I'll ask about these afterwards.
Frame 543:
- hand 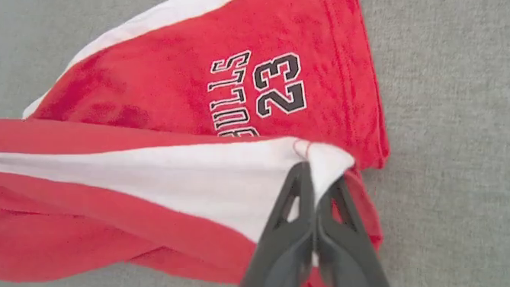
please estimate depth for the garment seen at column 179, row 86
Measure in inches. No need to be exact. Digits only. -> 10
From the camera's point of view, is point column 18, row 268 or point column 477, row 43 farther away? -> point column 18, row 268
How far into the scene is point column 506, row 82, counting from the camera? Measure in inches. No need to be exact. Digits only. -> 6
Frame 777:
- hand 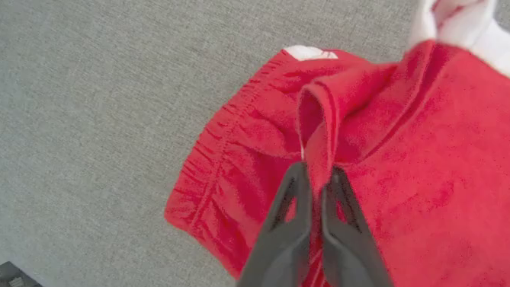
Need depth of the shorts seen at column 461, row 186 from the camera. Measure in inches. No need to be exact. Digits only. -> 5
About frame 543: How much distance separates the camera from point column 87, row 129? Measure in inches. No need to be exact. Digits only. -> 9
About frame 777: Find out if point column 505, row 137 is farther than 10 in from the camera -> no
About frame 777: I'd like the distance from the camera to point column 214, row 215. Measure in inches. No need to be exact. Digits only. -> 7
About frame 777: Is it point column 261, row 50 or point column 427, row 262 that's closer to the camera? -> point column 427, row 262
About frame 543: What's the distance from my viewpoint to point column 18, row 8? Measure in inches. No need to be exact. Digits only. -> 17
